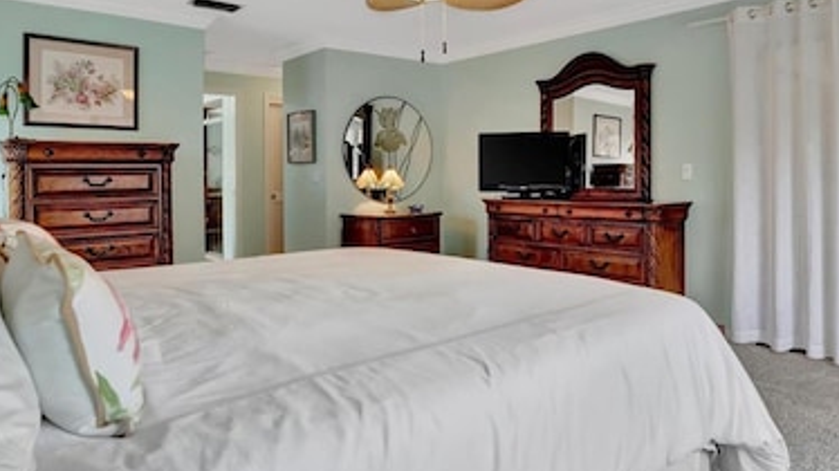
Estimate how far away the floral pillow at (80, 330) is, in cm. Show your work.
Endpoints: (27, 226), (111, 435)
Actual span ≈ 34.8 cm
Apparent span = √((111 − 27)² + (435 − 226)²) = 225 px
Focal length ≈ 610 px
Distance from the camera = focal length × actual span ÷ apparent span = 610 × 34.8 ÷ 225 = 94.3 cm
